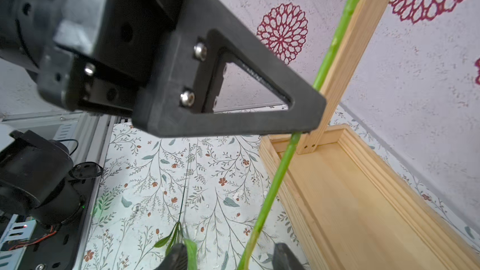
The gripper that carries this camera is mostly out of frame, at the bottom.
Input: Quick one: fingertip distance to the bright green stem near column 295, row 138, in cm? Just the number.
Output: 6.3
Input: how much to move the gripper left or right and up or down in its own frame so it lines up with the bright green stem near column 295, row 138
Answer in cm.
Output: 3.2 to the right, then 4.9 up
